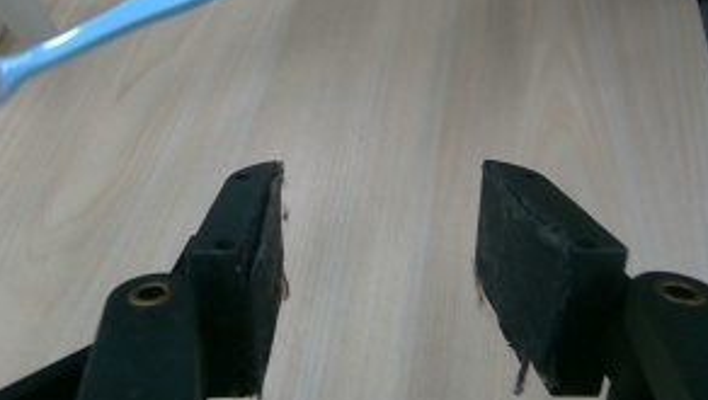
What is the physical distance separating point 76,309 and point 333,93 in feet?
0.44

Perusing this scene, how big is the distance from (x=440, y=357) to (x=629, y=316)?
0.359 feet

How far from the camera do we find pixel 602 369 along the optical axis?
0.255 feet

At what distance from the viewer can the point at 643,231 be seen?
0.620 ft

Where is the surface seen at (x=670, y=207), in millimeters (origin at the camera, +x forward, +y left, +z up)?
(193, -114, -2)

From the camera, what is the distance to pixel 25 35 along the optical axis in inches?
9.46

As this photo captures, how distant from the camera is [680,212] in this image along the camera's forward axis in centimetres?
19.2

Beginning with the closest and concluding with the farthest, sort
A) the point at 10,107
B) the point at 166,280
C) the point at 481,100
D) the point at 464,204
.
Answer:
the point at 166,280, the point at 464,204, the point at 481,100, the point at 10,107

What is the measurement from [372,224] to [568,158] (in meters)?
0.08

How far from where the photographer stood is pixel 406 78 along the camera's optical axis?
0.763ft

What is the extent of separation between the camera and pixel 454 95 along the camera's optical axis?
22.6 cm

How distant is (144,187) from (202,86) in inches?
2.23

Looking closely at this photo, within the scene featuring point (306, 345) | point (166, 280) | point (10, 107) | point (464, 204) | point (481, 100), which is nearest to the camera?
point (166, 280)

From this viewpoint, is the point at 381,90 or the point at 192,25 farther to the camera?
the point at 192,25

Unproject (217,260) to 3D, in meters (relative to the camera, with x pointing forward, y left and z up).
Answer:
(0.072, 0.019, -0.008)

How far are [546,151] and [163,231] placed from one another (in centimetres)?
15.3

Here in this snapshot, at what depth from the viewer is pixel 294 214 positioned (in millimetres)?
203

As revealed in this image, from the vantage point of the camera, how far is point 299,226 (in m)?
0.20

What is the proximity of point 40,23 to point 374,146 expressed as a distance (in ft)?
0.56

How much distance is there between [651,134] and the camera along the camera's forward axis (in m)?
0.21

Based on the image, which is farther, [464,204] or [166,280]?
[464,204]

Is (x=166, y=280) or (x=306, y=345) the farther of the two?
(x=306, y=345)

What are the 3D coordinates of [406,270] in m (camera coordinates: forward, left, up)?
(0.189, -0.018, -0.025)
